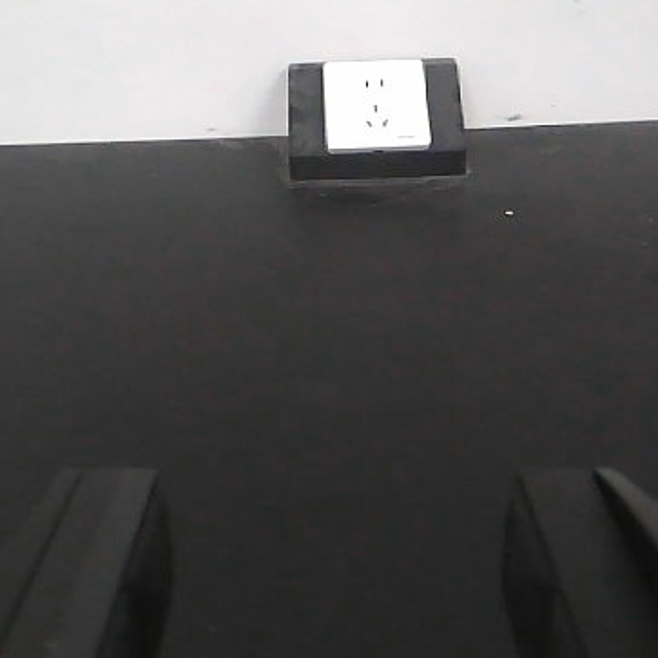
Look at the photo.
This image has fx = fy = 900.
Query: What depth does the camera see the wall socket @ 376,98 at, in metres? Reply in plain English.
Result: The wall socket @ 376,98 is at a depth of 0.744 metres.
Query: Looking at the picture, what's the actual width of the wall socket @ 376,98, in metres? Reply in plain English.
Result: The physical width of the wall socket @ 376,98 comes out to 0.084 metres.
